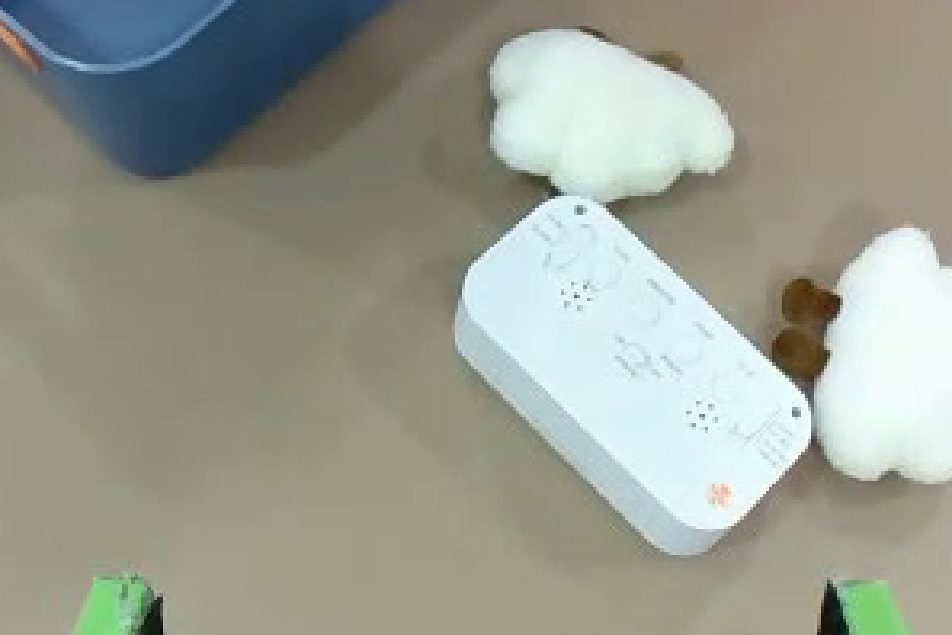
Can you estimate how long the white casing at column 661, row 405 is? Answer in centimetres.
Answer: 13
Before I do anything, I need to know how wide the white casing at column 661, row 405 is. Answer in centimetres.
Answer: 8
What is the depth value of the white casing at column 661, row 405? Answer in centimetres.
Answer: 41
